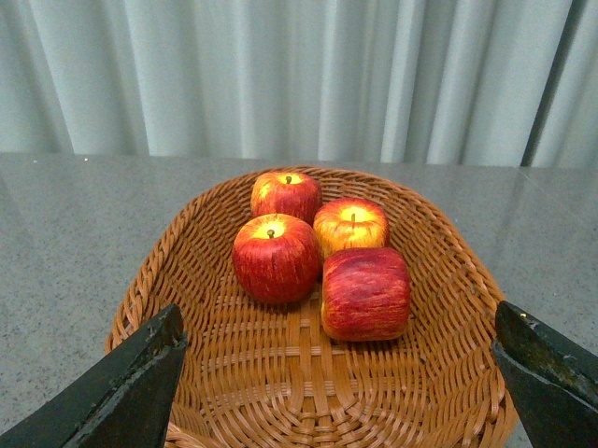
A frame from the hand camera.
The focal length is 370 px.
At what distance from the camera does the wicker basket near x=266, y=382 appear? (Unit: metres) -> 0.247 metres
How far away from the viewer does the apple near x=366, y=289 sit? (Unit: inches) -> 9.6 inches
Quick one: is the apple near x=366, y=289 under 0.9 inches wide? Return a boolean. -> false
